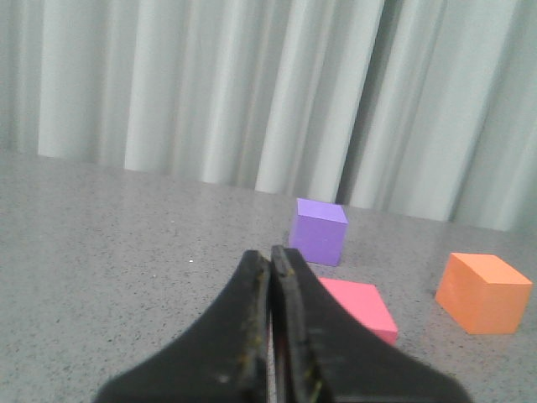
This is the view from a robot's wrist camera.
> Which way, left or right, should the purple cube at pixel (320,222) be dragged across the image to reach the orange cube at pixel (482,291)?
right
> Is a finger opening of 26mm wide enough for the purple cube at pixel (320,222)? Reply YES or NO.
NO
